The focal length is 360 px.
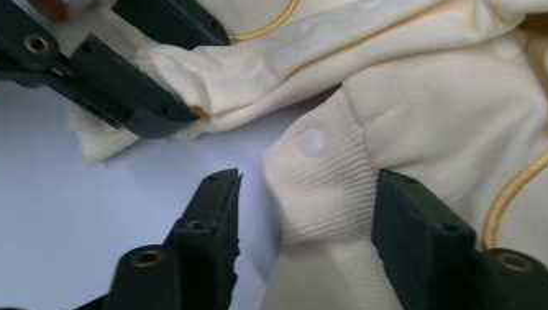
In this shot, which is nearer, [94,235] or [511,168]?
[511,168]

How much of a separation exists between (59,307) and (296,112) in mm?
107

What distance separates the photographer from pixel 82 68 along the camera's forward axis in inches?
4.10

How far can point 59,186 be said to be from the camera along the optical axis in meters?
0.140

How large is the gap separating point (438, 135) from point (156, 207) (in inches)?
3.79

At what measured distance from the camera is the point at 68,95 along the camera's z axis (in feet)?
0.361

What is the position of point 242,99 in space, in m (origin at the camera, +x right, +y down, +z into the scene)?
(-0.011, -0.019, 0.121)

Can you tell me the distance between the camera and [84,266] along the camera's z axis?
124 mm

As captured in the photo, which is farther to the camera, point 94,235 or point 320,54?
point 94,235

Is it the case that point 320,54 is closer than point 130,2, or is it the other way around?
point 320,54

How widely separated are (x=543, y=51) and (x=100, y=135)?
14.9cm

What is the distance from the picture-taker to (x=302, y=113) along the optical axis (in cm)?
12.5

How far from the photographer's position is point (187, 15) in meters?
0.127

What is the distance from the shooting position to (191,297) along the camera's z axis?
0.218 feet

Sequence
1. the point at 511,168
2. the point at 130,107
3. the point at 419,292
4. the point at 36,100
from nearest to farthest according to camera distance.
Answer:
1. the point at 419,292
2. the point at 511,168
3. the point at 130,107
4. the point at 36,100

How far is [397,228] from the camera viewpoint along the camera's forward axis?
2.98 inches

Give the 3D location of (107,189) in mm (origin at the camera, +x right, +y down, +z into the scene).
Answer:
(-64, 13, 136)

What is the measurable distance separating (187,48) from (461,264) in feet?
0.369

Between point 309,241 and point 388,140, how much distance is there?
3.9 cm

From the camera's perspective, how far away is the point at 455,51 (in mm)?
99

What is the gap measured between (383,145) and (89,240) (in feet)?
0.353

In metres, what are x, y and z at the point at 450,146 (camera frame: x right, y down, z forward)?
(0.044, -0.002, 0.088)

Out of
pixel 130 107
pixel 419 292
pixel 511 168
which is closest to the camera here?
pixel 419 292
